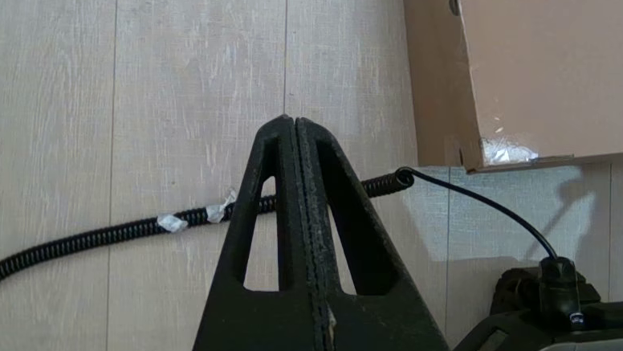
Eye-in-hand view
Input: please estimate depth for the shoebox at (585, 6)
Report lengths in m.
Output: approximately 0.529 m
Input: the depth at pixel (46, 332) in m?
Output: approximately 0.593 m
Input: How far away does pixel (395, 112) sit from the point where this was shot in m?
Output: approximately 0.641 m
